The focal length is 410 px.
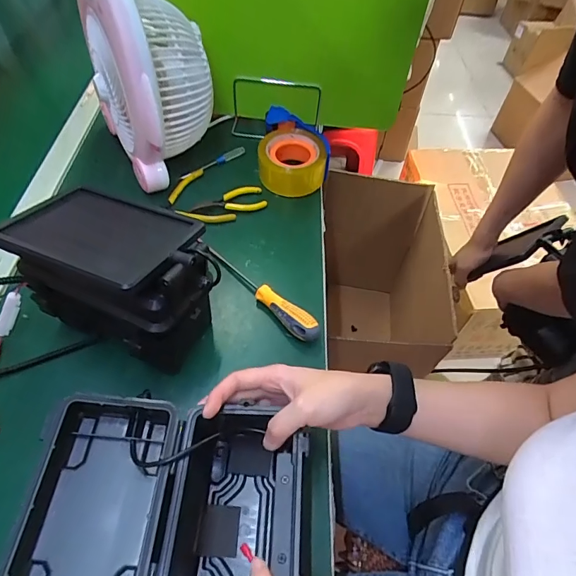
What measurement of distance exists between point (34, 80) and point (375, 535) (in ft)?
5.037

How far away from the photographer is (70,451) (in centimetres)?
35.3

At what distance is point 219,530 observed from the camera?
1.212 ft

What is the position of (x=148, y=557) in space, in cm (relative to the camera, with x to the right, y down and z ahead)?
(-10.1, 19.4, 29.6)

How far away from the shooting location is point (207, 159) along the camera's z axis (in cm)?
68.0

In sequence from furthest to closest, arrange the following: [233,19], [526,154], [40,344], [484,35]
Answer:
1. [484,35]
2. [233,19]
3. [526,154]
4. [40,344]

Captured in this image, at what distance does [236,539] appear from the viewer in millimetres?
365

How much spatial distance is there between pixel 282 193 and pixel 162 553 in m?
0.485

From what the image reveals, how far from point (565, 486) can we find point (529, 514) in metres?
0.029

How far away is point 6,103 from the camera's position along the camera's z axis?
1.378 metres

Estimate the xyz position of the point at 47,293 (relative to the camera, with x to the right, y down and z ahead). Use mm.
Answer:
(-237, 5, 405)

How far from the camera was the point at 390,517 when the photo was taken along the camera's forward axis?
547mm

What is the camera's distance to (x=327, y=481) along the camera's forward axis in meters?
0.417

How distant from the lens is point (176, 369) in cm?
46.6

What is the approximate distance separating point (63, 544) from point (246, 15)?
749mm

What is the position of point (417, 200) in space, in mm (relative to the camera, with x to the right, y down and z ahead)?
(331, -224, 1046)

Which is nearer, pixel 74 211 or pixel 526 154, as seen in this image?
pixel 74 211

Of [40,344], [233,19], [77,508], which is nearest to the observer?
[77,508]

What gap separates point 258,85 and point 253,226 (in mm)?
264

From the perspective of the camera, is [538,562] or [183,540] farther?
[183,540]

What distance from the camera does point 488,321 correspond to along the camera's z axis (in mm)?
1075

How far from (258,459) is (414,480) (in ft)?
0.846

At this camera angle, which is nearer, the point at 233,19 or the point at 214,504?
the point at 214,504
